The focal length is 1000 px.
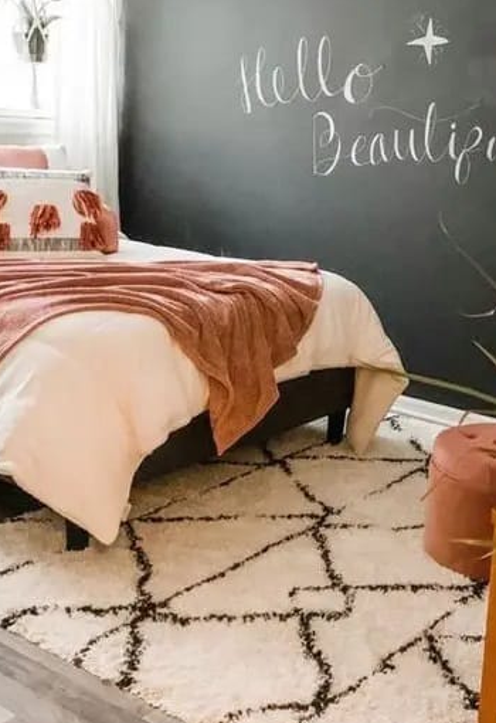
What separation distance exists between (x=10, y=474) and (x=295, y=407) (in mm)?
1205

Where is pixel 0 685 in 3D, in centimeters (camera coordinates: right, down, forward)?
(-54, 71, 227)

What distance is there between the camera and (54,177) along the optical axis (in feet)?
13.3

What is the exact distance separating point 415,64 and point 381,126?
1.01 ft

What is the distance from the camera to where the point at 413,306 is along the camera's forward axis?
14.5 feet

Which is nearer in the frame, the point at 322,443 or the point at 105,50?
the point at 322,443

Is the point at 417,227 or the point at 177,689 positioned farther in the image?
the point at 417,227

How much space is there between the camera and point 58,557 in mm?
2831

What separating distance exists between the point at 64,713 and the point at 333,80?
10.3ft

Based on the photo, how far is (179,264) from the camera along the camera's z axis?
3.62 metres

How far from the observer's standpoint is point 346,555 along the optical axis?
9.62 feet

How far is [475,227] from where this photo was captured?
164 inches

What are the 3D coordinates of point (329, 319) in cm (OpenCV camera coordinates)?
(29, -15, 359)

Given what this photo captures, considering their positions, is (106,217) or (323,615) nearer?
(323,615)

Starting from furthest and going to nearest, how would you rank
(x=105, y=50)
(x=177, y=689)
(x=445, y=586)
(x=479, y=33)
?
(x=105, y=50)
(x=479, y=33)
(x=445, y=586)
(x=177, y=689)

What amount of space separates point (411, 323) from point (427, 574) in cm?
178

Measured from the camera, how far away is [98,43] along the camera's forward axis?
5038 mm

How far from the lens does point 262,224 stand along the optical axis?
485 centimetres

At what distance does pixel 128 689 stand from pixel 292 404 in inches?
57.7

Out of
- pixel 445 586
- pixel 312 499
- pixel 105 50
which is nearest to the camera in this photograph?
pixel 445 586

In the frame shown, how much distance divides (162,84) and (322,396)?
7.29 ft

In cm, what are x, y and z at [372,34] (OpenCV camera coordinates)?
(54, -143, 430)

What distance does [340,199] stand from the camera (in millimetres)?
4543
